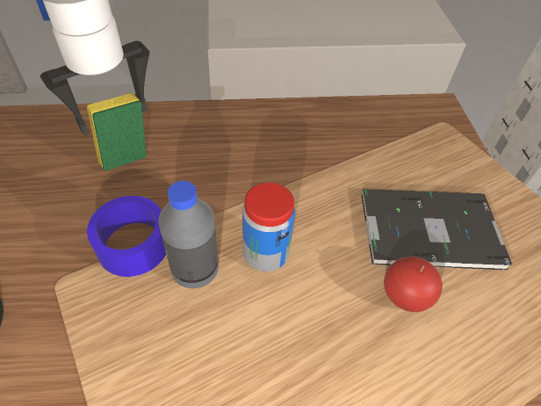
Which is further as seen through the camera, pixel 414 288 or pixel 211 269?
pixel 211 269

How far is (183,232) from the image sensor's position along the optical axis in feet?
1.520

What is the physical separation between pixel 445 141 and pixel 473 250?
0.229 m

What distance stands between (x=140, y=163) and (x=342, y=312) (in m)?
0.390

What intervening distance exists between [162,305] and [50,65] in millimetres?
2135

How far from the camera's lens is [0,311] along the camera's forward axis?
0.507 meters

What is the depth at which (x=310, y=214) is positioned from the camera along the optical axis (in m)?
0.636

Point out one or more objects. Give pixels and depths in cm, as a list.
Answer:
- book (433, 228): 61.5 cm
- bottle (189, 236): 46.6 cm
- jar (267, 226): 49.2 cm

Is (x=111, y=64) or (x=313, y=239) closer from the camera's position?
(x=111, y=64)

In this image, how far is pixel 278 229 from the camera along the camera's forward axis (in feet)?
1.635

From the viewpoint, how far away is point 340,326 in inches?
20.86

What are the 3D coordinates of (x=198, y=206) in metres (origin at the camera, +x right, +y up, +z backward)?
(-0.078, -0.003, -0.467)

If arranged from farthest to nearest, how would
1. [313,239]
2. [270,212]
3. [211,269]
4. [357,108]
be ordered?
1. [357,108]
2. [313,239]
3. [211,269]
4. [270,212]

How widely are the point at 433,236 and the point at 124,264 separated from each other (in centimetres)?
41.5

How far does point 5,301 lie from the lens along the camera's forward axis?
0.527m

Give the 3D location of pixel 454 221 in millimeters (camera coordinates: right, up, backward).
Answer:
(260, -27, -624)

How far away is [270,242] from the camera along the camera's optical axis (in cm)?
51.3

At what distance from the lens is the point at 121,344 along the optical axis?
0.500 meters
